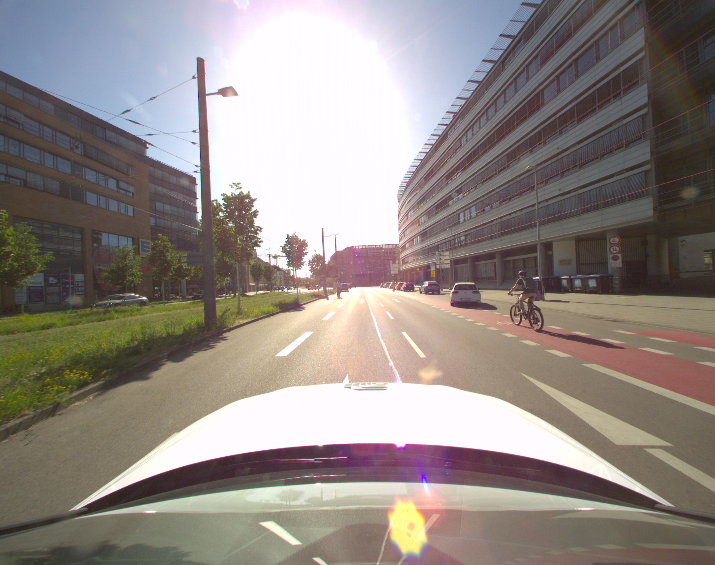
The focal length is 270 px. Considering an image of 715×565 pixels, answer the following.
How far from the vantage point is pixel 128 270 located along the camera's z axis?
110 ft

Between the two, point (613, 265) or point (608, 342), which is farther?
point (613, 265)

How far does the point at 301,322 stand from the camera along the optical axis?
35.3ft

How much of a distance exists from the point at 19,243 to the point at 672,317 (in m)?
29.3

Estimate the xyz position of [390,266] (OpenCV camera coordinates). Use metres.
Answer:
(8.33, -4.19, 78.83)

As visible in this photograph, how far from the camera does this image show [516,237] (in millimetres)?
26216

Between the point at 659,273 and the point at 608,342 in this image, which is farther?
the point at 659,273

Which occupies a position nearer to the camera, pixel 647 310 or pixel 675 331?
pixel 675 331

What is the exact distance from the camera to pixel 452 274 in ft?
137

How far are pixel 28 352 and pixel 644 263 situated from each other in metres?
34.4

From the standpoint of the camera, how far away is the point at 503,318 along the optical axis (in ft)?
34.8

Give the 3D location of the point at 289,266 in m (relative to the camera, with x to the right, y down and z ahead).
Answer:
(-6.48, -1.29, 23.84)

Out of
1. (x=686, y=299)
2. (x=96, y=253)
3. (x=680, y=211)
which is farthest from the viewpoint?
(x=96, y=253)

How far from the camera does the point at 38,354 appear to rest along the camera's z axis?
6117mm

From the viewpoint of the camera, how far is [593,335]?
7.06 meters

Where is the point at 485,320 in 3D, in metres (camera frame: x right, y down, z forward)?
(4.62, 1.48, 10.05)

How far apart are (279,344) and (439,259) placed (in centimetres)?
3231

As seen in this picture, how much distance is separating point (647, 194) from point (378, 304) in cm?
1720

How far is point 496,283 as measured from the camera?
101 feet

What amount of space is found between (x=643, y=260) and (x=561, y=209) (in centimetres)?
806

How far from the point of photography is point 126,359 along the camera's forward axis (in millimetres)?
5153

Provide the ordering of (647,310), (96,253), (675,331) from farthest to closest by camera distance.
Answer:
1. (96,253)
2. (647,310)
3. (675,331)

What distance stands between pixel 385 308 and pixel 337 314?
345 centimetres
